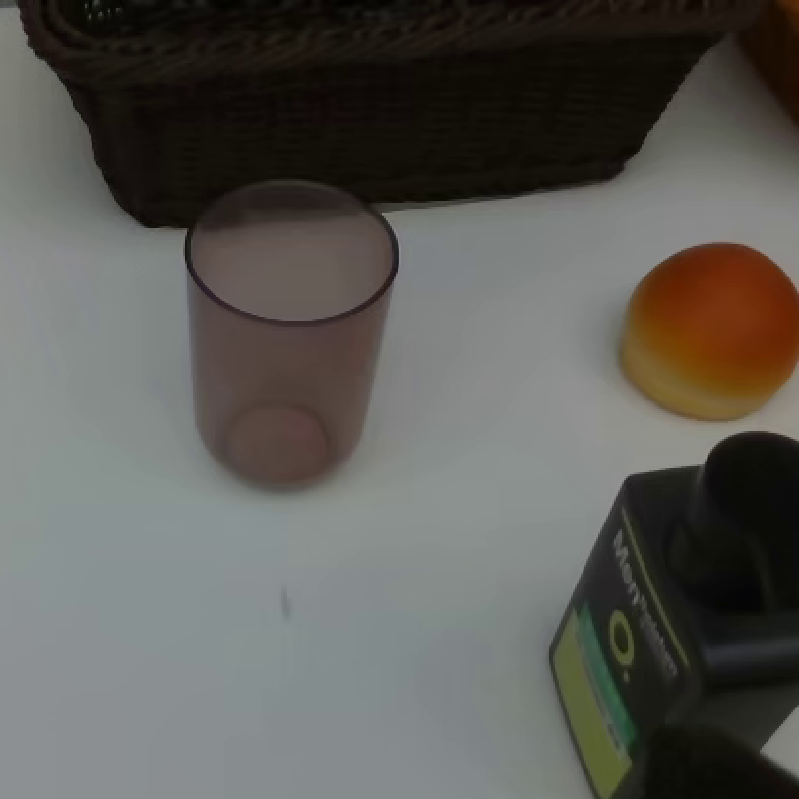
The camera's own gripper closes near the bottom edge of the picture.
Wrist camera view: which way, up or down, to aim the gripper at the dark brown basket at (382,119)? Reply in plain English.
In the camera picture, the vertical way to aim at the dark brown basket at (382,119) is up.
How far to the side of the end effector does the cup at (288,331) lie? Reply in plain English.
The left/right displacement of the cup at (288,331) relative to the tool tip is 0.014 m right.
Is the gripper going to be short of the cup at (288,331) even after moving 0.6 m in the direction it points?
No
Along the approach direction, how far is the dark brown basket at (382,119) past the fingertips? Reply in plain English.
Moving straight along its axis, the tool tip reaches the level of the dark brown basket at (382,119) after 0.395 m.
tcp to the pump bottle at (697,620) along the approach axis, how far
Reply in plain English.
The gripper's remaining advance to be level with the pump bottle at (697,620) is 0.144 m.
